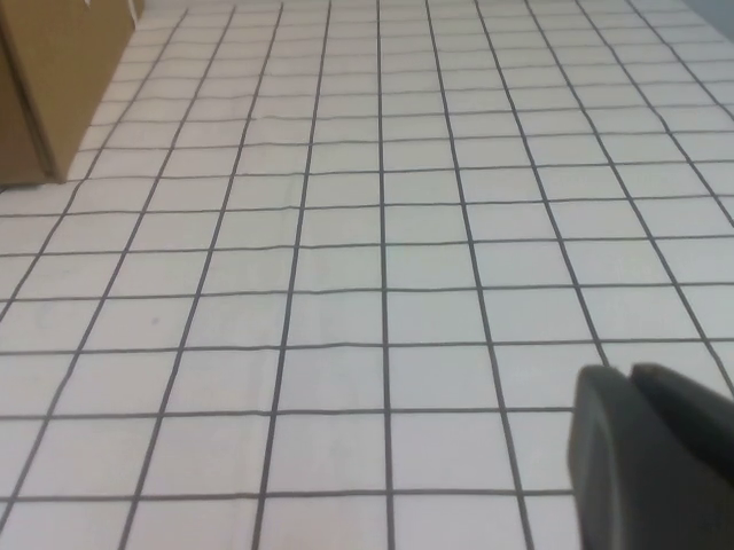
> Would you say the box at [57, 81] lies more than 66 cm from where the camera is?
no
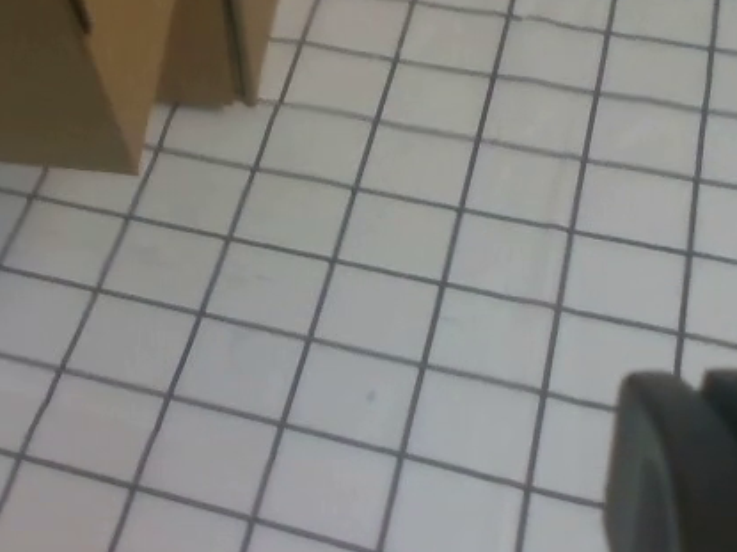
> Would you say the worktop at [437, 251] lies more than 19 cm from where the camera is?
yes
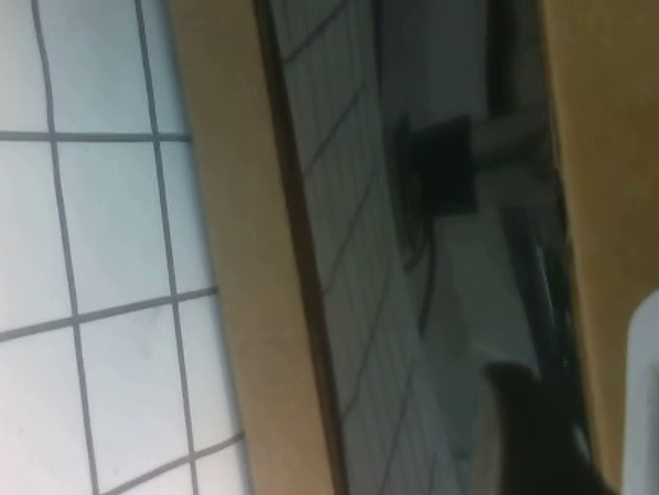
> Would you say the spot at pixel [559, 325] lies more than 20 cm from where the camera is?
yes
